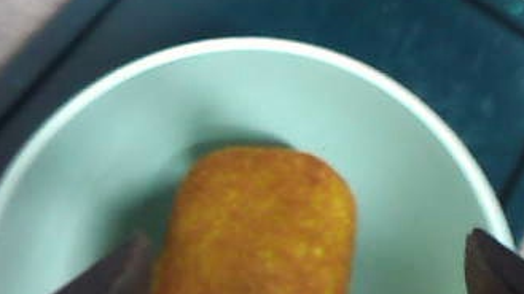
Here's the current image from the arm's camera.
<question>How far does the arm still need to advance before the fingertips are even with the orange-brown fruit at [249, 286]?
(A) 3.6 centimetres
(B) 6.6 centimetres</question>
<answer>A</answer>
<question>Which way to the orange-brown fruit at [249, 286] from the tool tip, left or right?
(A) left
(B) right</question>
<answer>A</answer>
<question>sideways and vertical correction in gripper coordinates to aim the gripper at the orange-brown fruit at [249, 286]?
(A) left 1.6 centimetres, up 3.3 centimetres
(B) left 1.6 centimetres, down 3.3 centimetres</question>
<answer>B</answer>
